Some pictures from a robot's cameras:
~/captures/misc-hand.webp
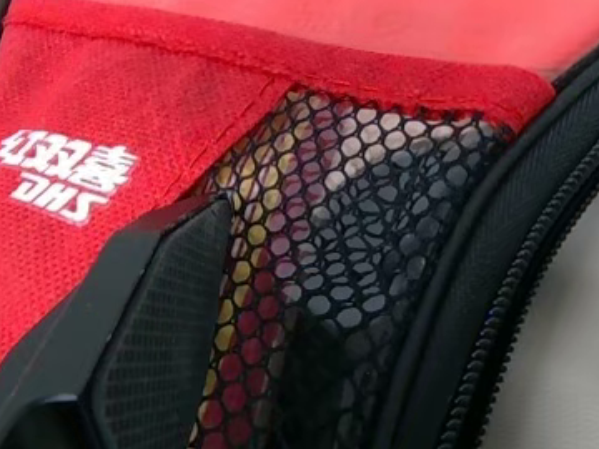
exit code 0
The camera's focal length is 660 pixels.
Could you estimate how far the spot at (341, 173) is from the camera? 0.102 m
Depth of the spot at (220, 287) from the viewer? 0.101 m
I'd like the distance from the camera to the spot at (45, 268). 0.119 m
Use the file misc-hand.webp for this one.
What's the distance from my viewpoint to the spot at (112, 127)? 0.128 m
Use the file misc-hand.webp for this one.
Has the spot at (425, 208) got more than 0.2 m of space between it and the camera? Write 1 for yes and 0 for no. 0
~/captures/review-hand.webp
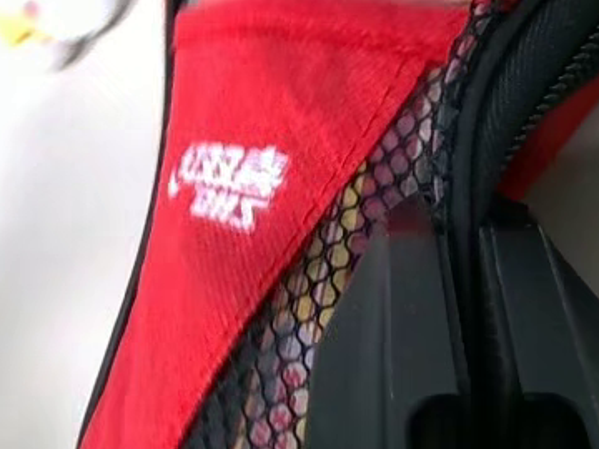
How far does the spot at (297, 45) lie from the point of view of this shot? 0.121 m
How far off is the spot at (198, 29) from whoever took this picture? 0.144 m
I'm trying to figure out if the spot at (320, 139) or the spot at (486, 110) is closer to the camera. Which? The spot at (486, 110)
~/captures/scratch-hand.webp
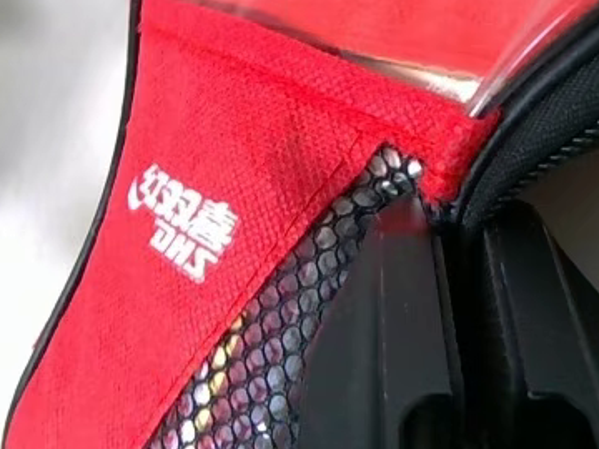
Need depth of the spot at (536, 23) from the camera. 0.080 m
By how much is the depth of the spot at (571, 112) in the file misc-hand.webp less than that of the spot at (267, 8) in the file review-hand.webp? 0.027 m
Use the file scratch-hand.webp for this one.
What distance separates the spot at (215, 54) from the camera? 0.126 m
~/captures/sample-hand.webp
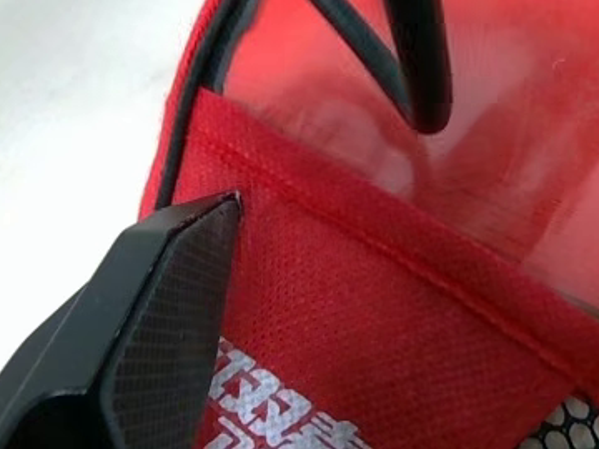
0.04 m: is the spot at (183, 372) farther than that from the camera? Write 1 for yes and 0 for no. 1
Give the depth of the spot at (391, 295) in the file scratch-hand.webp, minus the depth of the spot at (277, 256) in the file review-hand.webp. -0.042 m
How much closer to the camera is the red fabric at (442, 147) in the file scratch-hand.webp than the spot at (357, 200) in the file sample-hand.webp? 0.022 m
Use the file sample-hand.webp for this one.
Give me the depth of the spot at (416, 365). 0.093 m
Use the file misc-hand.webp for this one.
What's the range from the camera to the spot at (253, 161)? 0.111 m
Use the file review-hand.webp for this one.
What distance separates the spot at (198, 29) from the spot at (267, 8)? 0.023 m
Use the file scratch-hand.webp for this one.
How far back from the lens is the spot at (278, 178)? 0.108 m
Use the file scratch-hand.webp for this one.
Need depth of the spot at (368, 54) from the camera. 0.104 m
